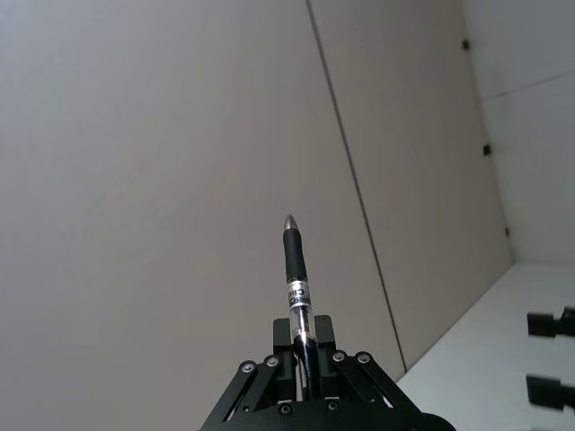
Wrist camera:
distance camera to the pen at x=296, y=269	17 cm
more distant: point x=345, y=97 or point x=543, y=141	Point x=543, y=141
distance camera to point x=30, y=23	27 cm
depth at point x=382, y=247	50 cm
